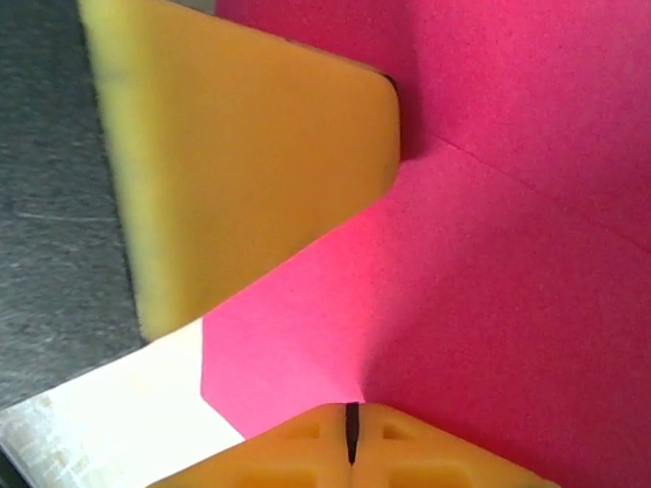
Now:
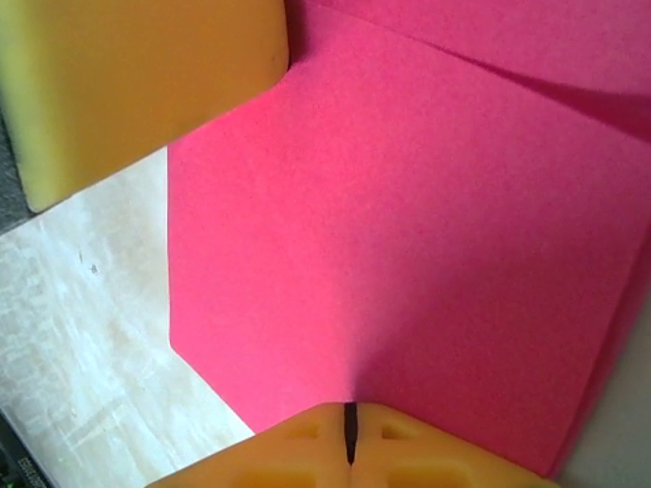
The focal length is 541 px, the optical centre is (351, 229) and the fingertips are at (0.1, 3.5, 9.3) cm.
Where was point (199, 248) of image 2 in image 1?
[241, 311]
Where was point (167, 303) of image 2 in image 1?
[200, 356]
